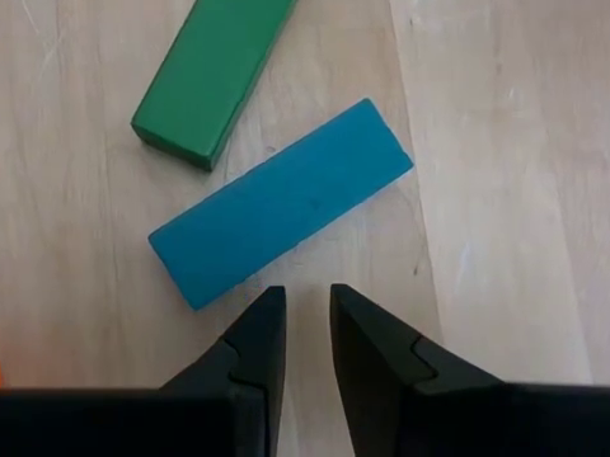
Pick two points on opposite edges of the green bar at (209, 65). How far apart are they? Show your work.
Real span: about 2.5 cm
Endpoints: (171, 46), (254, 87)
Span in the image = sqrt((254 - 171)^2 + (87 - 46)^2) = 93 px
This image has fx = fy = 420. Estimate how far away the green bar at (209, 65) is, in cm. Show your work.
Distance = focal length * real span / span in the image = 420 * 2.5 / 93 = 11.3 cm
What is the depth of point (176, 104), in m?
0.110
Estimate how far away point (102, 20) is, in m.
0.125
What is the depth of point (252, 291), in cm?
12.0
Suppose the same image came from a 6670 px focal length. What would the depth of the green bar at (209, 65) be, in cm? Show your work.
Distance = focal length * real span / span in the image = 6670 * 2.5 / 93 = 179.3 cm
